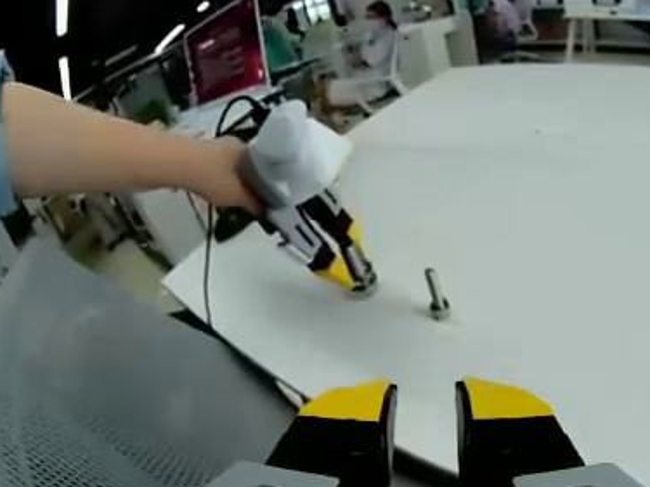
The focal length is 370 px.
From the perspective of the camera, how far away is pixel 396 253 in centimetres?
46.1

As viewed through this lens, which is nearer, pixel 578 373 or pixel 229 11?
pixel 578 373

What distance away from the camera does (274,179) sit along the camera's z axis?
0.966 ft

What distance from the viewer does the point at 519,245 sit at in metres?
0.384

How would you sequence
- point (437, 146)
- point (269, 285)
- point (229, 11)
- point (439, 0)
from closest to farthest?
point (269, 285), point (437, 146), point (229, 11), point (439, 0)

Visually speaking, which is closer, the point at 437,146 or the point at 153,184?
the point at 153,184

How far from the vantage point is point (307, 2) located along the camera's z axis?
4848mm

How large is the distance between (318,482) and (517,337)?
0.294 metres

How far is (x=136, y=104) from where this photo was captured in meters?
4.819

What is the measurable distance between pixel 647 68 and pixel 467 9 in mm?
3341

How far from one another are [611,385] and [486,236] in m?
0.246

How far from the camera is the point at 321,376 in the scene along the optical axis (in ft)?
1.149

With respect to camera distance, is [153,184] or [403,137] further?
[403,137]

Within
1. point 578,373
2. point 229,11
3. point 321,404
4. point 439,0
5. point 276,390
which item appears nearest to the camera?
point 321,404

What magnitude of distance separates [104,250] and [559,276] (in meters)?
4.439

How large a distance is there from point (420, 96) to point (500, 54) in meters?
3.507

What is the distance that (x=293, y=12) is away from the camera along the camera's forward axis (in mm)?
4849

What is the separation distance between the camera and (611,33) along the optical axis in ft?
9.959

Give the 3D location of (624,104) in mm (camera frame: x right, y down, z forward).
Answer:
(638, -305, 560)

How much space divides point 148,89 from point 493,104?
551.1cm

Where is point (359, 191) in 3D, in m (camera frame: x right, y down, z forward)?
(0.060, -0.091, 0.636)

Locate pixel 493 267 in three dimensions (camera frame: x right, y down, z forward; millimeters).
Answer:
(183, 29, 374)

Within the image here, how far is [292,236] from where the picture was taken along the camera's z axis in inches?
13.70
